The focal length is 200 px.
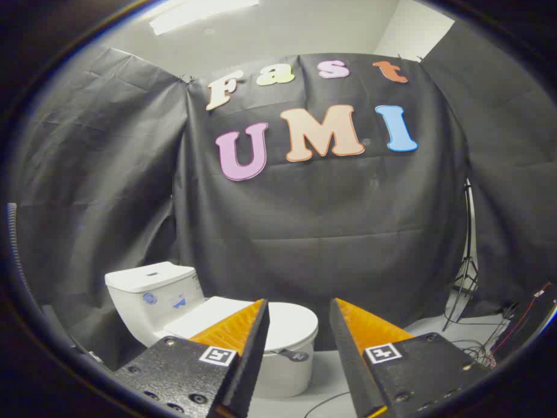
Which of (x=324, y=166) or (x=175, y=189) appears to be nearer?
(x=324, y=166)

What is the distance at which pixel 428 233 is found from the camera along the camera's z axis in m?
0.656

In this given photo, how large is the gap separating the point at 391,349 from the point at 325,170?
0.790 m

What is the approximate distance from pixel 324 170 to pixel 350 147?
0.170m

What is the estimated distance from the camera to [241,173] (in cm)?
87.6

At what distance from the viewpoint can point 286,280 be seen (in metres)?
0.779

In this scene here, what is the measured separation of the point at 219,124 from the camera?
929 millimetres

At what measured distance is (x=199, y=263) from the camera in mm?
893

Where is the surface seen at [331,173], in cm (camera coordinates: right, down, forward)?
(21.6, -17.2, 78.0)

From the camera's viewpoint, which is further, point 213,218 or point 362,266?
point 213,218

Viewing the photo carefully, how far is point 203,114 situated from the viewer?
0.962 metres

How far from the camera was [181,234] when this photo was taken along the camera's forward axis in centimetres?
88.5

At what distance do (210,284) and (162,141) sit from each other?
91.3 centimetres

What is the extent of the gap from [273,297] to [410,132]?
110.1 cm

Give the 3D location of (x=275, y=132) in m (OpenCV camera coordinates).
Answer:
(-0.024, -0.409, 0.851)

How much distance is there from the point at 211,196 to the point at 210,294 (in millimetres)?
566

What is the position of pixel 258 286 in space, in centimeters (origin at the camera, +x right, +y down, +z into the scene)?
(-9.8, 39.4, 80.8)

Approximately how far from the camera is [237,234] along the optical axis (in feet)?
2.797

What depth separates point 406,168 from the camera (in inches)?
27.55

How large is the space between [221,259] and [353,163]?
30.38 inches

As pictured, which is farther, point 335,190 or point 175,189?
point 175,189
